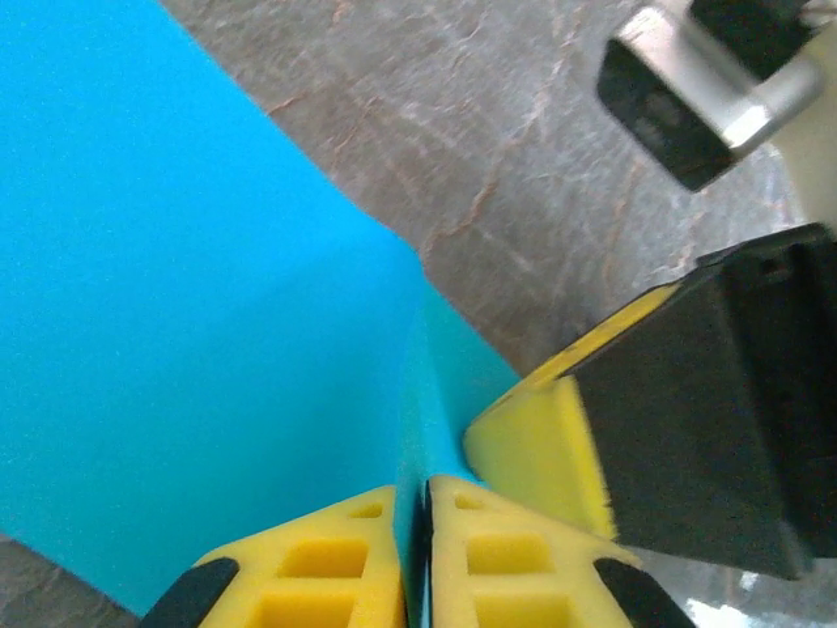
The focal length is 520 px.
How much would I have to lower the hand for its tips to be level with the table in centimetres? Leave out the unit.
2.9

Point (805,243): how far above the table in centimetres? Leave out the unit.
7.2

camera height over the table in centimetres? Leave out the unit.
11.4

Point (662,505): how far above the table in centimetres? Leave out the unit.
4.8

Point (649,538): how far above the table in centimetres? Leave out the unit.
4.4

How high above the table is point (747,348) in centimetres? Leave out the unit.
6.3

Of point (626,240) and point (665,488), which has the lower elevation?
point (626,240)

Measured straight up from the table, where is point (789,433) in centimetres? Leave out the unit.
6.4

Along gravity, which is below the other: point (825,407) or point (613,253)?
point (613,253)

